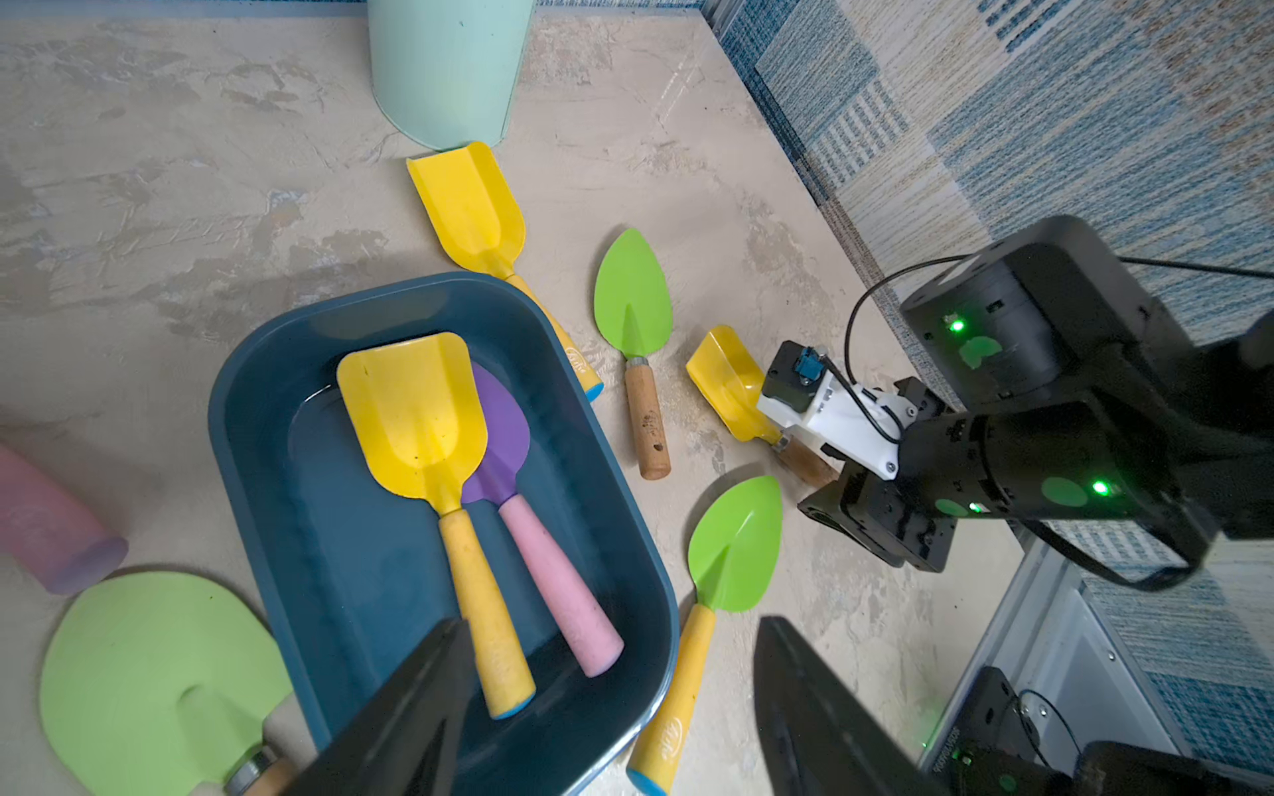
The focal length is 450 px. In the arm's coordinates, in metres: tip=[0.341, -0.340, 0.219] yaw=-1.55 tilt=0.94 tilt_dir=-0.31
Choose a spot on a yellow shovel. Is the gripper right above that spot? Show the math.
Yellow shovel: pixel (413, 413)
Spot straight below the gripper: (486, 610)
Error right in the image ~ -0.052 m
Error up in the image ~ 0.099 m
Image right, in the arm's axes = (cos(yaw), sin(yaw)) = (cos(-1.55), sin(-1.55)) = (0.021, -1.000)
Image up, in the arm's axes = (-sin(yaw), cos(yaw)) = (1.000, 0.021)
Move = error right * image right + error up * image up = -0.052 * (0.021, -1.000) + 0.099 * (1.000, 0.021) = (0.098, 0.054) m
Goal = tip + move = (0.341, -0.340) + (0.098, 0.054) = (0.439, -0.286) m
Length of the move = sqrt(0.098**2 + 0.054**2) = 0.112 m
Lined up (within 0.02 m)? 0.112 >= 0.02, so no
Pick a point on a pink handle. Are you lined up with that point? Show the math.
Pink handle: pixel (551, 572)
Spot straight below the gripper: (486, 610)
Error right in the image ~ 0.033 m
Error up in the image ~ 0.018 m
Image right, in the arm's axes = (cos(yaw), sin(yaw)) = (cos(-1.55), sin(-1.55)) = (0.021, -1.000)
Image up, in the arm's axes = (-sin(yaw), cos(yaw)) = (1.000, 0.021)
Move = error right * image right + error up * image up = 0.033 * (0.021, -1.000) + 0.018 * (1.000, 0.021) = (0.019, -0.033) m
Goal = tip + move = (0.341, -0.340) + (0.019, -0.033) = (0.360, -0.373) m
Length of the move = sqrt(0.019**2 + (-0.033)**2) = 0.038 m
Lined up (within 0.02 m)? 0.038 >= 0.02, so no
